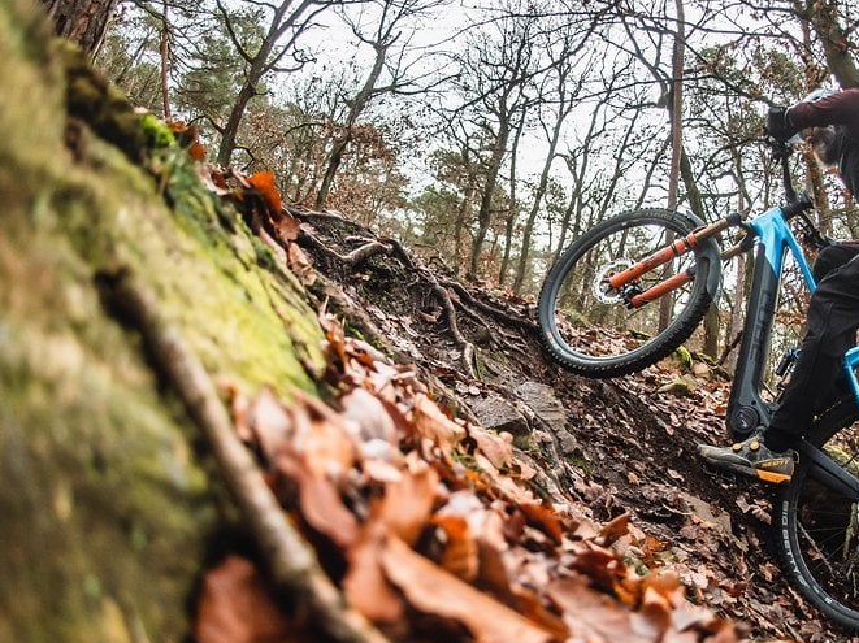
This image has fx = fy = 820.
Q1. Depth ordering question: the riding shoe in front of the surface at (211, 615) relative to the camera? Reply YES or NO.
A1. NO

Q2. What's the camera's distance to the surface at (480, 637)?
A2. about 802mm

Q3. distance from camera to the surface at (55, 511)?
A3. about 731mm

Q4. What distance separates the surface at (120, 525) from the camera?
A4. about 756mm

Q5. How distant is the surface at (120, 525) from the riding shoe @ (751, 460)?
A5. about 1943mm

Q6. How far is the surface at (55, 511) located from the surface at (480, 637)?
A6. about 408mm

